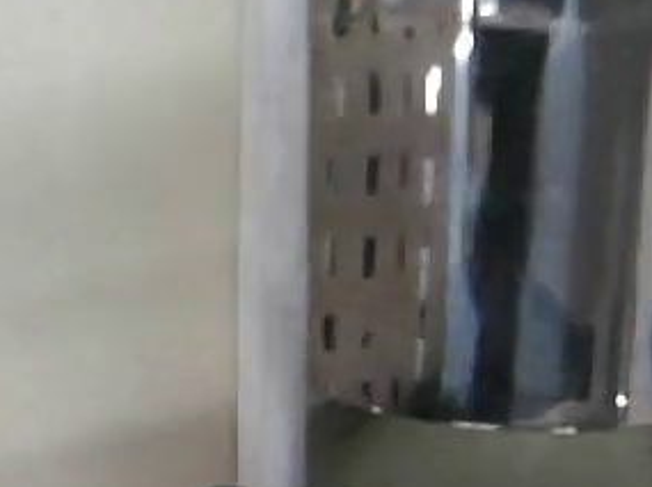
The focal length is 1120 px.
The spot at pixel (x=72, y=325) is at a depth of 0.189m.
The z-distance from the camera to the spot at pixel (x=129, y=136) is 0.185m.
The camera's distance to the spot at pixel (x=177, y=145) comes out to 0.186m.
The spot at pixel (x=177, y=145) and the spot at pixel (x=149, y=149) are 0.005m apart.
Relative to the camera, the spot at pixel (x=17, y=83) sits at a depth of 0.181m.
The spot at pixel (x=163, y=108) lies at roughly 0.185m from the camera.
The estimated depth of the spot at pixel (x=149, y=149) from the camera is 0.186m.
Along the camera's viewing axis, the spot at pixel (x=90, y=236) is 0.187m out.
